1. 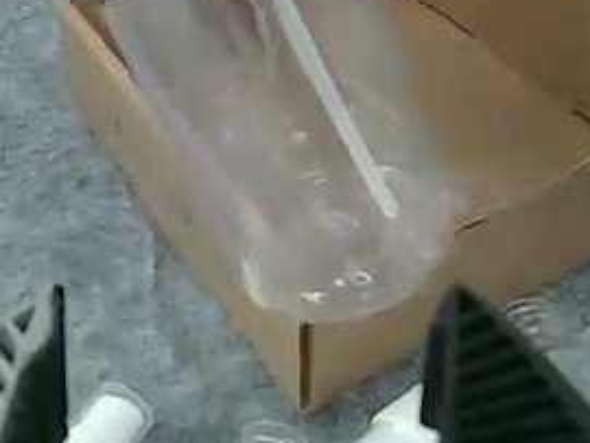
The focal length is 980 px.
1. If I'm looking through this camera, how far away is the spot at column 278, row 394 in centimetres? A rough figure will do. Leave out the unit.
26
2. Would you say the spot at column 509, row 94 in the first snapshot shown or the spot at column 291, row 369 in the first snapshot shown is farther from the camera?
spot at column 509, row 94 in the first snapshot shown
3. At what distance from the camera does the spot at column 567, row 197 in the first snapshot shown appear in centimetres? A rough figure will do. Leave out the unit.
26
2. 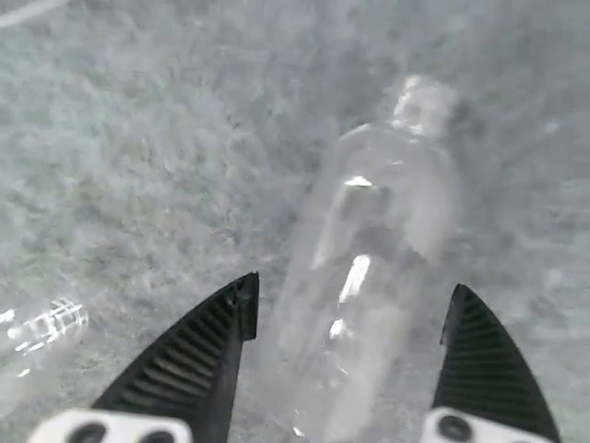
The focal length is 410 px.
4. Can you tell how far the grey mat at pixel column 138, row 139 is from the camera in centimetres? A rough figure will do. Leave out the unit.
14
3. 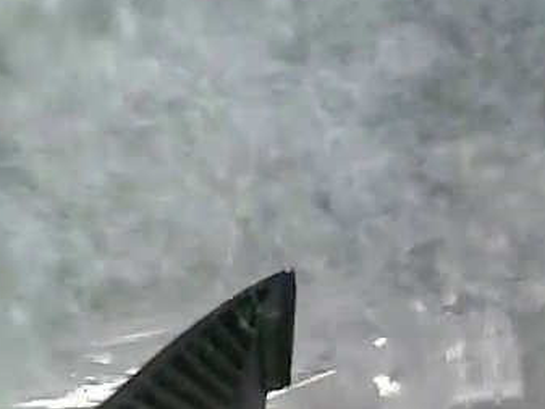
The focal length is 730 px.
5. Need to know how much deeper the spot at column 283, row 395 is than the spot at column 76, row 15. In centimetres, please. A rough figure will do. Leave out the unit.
3
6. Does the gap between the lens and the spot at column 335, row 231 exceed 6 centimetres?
Yep.
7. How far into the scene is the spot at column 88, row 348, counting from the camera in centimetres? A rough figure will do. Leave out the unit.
19
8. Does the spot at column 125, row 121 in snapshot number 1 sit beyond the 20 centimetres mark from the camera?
Yep.
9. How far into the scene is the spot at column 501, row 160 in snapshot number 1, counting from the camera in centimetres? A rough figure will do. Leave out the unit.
31
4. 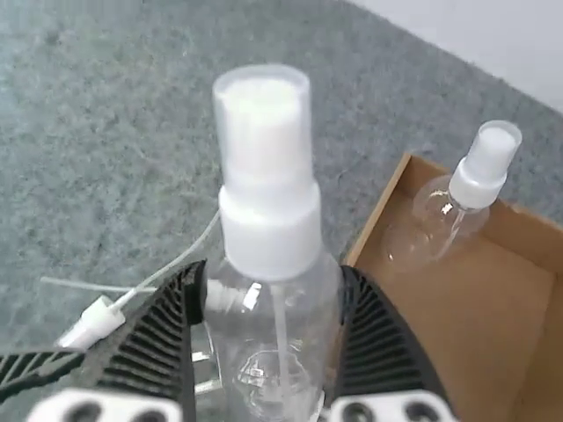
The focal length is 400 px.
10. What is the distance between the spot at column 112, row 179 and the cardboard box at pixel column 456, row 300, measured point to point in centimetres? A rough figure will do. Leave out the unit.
36
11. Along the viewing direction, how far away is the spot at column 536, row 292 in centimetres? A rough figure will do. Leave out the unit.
39
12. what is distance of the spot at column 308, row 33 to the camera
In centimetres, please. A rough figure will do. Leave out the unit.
54
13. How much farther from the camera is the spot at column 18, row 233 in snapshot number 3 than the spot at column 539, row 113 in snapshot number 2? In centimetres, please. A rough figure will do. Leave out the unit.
3
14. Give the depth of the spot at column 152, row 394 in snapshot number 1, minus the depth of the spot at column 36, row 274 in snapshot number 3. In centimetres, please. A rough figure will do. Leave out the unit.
8
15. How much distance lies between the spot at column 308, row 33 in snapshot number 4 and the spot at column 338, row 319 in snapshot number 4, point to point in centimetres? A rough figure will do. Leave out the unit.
50
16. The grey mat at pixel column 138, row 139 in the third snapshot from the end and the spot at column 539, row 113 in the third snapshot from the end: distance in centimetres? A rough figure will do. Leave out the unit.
14
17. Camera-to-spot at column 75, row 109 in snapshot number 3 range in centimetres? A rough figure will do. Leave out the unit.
16
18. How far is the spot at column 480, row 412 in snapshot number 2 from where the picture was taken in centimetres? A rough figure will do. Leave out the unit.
8
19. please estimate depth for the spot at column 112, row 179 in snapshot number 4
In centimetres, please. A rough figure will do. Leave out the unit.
40
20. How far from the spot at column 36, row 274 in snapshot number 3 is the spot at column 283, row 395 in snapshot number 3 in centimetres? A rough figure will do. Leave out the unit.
7
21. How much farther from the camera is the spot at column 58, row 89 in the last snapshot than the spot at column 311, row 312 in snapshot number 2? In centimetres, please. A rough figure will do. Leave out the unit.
29
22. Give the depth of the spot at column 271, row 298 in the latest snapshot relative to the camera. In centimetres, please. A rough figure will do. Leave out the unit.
11
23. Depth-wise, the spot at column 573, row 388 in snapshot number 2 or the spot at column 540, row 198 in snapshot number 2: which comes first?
spot at column 540, row 198 in snapshot number 2
